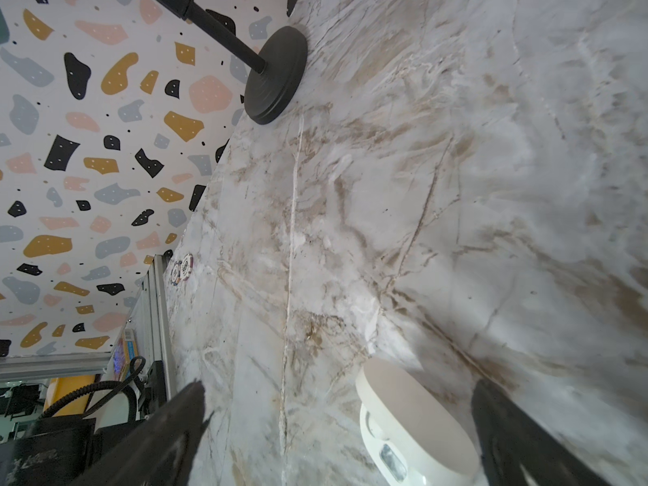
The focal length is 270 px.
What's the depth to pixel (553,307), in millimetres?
about 120 millimetres

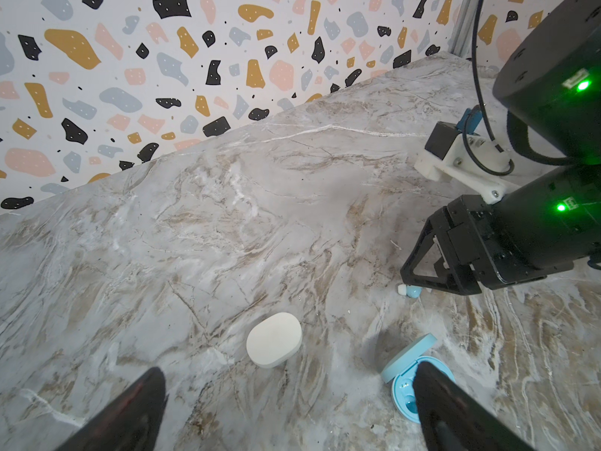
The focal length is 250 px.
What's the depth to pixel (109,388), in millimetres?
about 253 millimetres

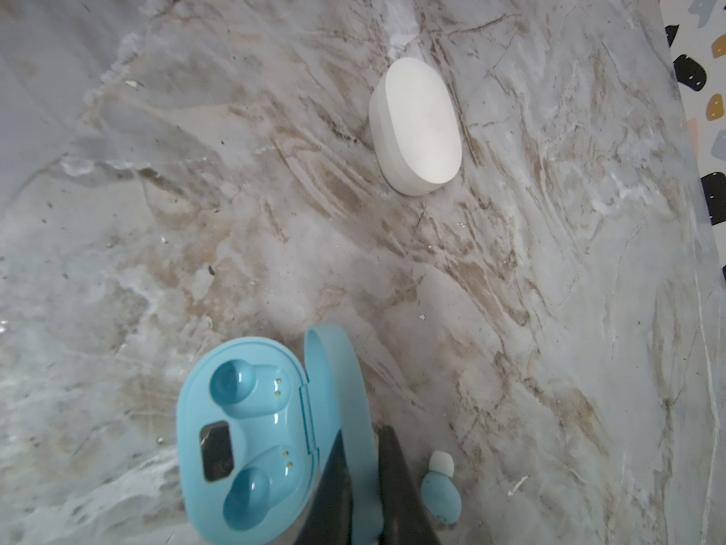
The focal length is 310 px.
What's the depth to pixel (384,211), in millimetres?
about 159 millimetres

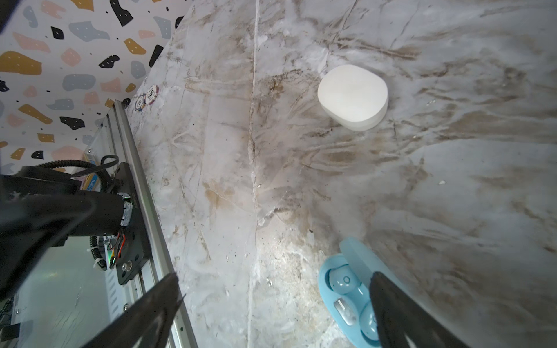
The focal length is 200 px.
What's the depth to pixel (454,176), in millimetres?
about 134 millimetres

